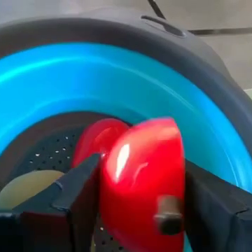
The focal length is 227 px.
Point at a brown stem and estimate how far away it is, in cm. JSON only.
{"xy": [170, 215], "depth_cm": 7.4}
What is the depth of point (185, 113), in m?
0.164
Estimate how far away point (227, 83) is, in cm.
14.3
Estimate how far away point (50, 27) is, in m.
0.140
